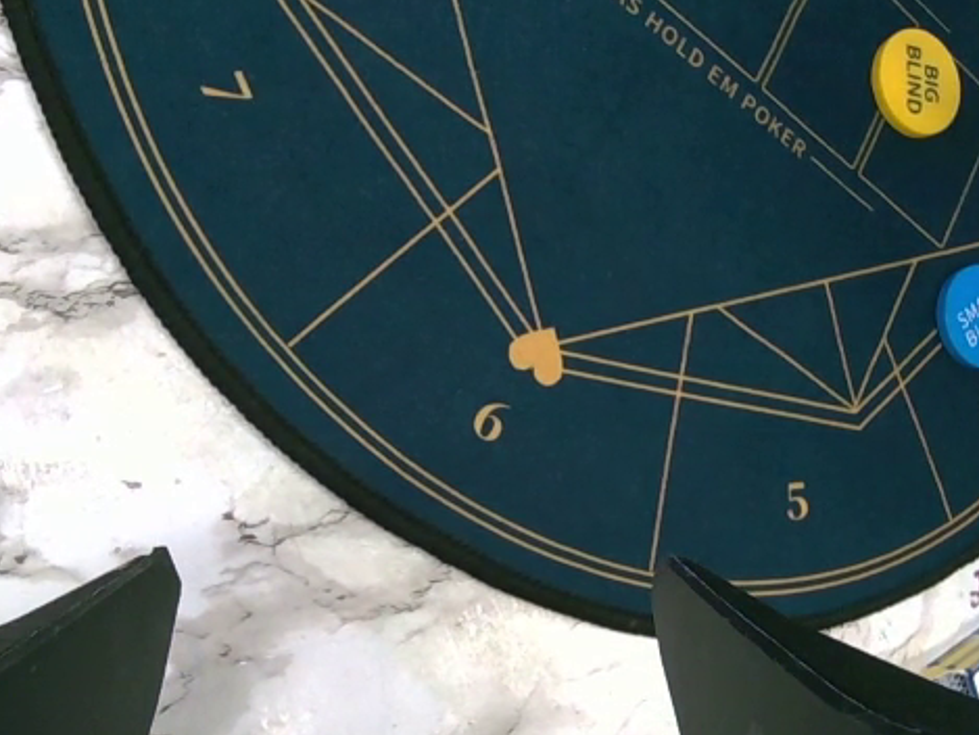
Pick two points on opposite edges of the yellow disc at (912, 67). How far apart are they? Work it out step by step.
True size ~ 5.1 cm
Opposite edges: (903, 30), (929, 135)
Apparent size = sqrt((929 - 903)**2 + (135 - 30)**2) = 108 px
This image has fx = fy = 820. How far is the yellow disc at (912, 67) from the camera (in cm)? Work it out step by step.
Distance from the camera = focal length * true size / apparent size = 820 * 5.1 / 108 = 38.7 cm
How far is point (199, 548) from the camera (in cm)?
28.0
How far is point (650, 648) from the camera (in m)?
0.338
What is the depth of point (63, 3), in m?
0.266
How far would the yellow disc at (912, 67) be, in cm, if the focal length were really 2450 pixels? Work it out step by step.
Distance from the camera = focal length * true size / apparent size = 2450 * 5.1 / 108 = 115.7 cm
